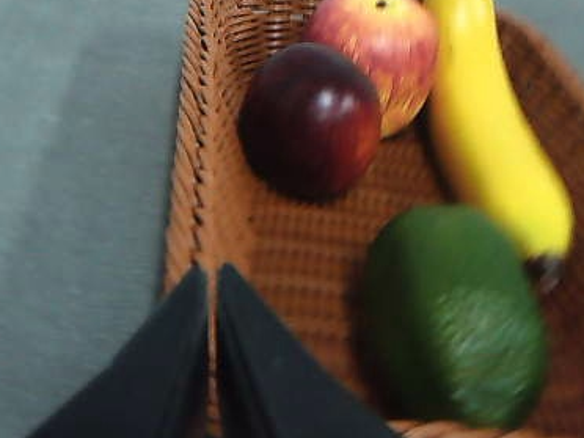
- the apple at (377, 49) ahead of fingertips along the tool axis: 22.2 cm.
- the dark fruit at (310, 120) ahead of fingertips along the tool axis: 17.4 cm.
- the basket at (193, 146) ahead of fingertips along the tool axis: 13.6 cm.
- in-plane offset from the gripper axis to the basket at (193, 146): 0.8 cm left / 3.1 cm down.
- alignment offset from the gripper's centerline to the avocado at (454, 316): 7.3 cm right / 6.3 cm down.
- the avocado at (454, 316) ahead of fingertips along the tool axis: 7.8 cm.
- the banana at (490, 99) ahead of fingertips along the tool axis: 21.5 cm.
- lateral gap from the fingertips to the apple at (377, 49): 7.7 cm right.
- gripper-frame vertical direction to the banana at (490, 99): Down.
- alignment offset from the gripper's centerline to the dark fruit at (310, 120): 4.0 cm right / 3.5 cm down.
